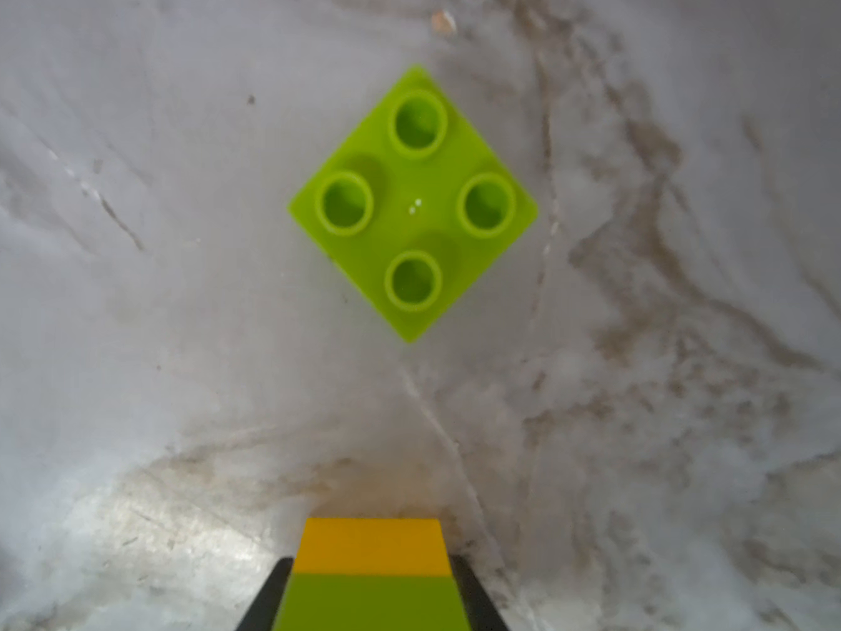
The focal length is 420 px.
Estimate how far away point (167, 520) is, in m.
0.101
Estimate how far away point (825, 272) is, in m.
0.092
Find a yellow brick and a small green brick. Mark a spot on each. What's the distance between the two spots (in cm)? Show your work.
Yellow brick: pixel (345, 544), depth ≈ 8.8 cm
Small green brick: pixel (411, 206), depth ≈ 7.1 cm
Difference in the image plane ≈ 6.2 cm
Depth difference = 8.8 − 7.1 = 1.7 cm
Total distance = √(difference in the image plane² + depth difference²) = √(6.2² + 1.7²) = 6.4 cm
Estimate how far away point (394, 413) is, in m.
0.097
